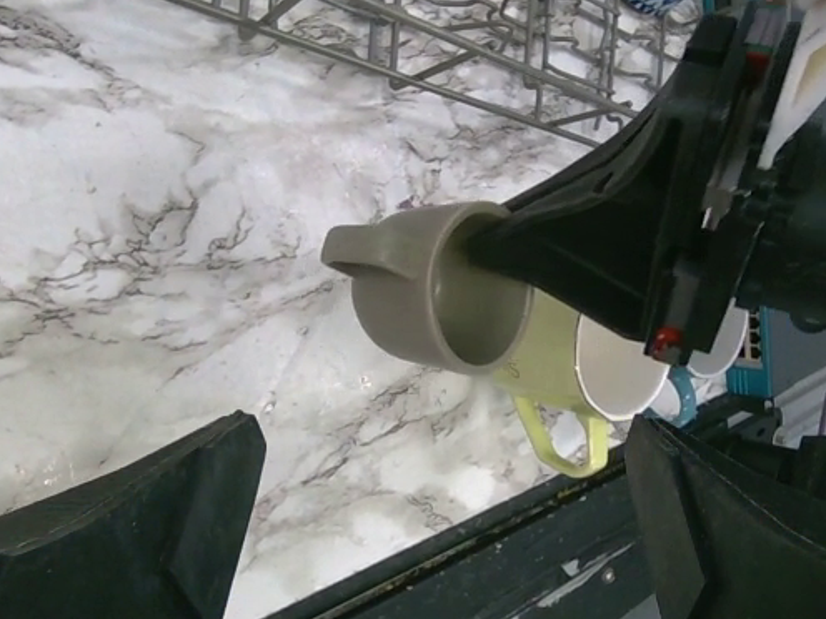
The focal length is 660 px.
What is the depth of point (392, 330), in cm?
24.5
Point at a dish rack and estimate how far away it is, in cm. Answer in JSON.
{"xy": [575, 62], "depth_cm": 46.5}
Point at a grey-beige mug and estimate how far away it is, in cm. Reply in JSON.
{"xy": [463, 325], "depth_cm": 27.6}
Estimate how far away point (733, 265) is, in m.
0.186
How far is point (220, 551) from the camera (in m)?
0.128
